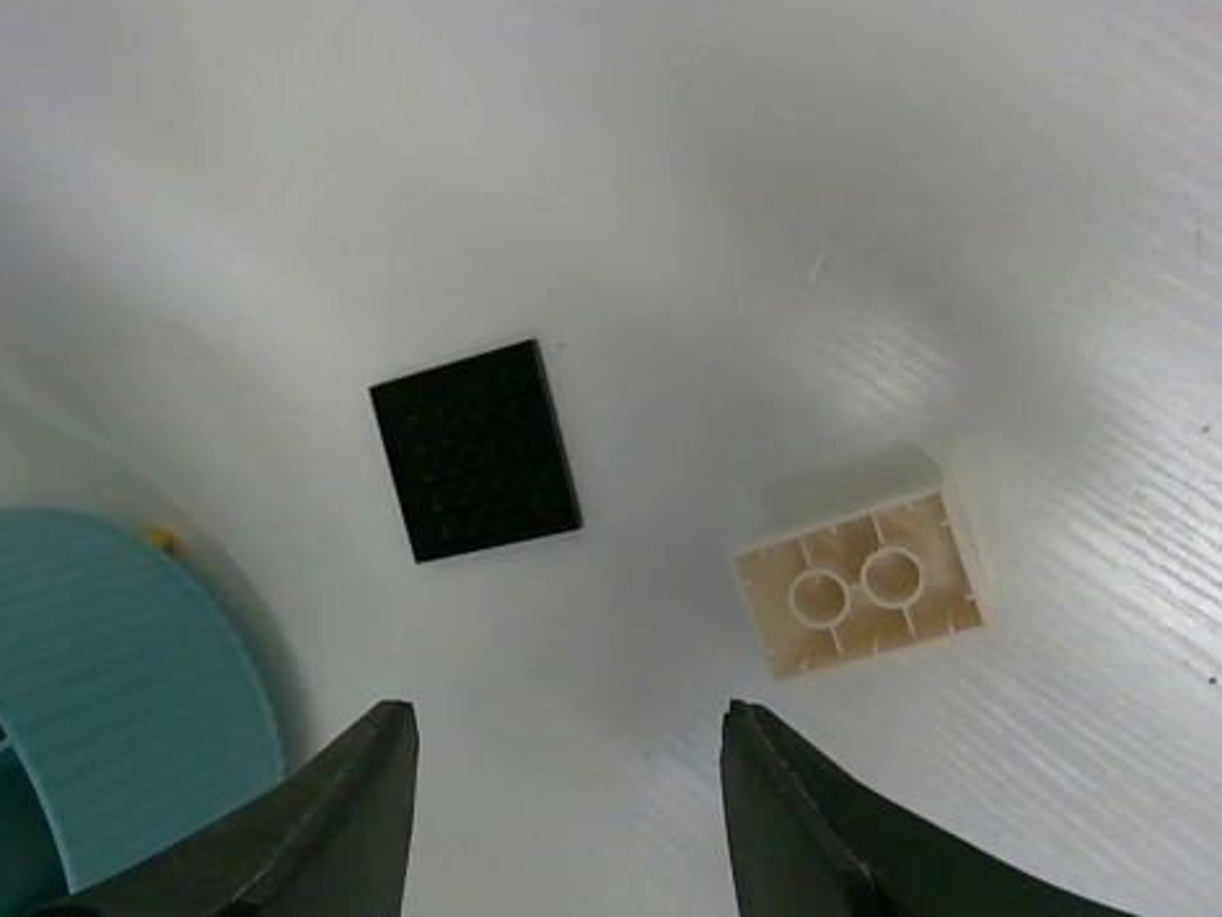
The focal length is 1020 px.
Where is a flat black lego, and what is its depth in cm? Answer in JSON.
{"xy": [485, 452], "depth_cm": 25.9}
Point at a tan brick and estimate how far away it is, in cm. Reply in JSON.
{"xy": [860, 581], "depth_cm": 21.7}
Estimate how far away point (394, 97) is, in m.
0.25
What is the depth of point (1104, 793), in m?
0.23
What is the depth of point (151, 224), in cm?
28.0
